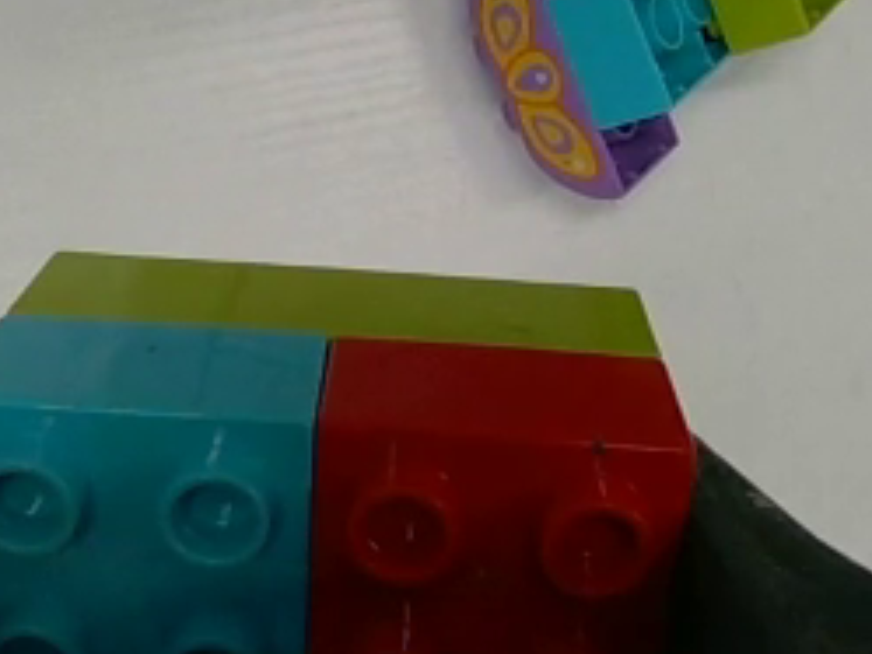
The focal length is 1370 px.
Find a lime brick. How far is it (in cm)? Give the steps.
Location: (82, 285)
Endpoints: (31, 283), (646, 324)
Size in the image = √((646 - 31)² + (324 - 283)²) = 616 px
Physical size ≈ 6.1 cm
Distance = focal length · physical size / size in the image = 1370 · 6.1 / 616 = 13.6 cm
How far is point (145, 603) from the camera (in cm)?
11.6
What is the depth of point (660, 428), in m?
0.116
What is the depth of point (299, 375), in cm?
11.8
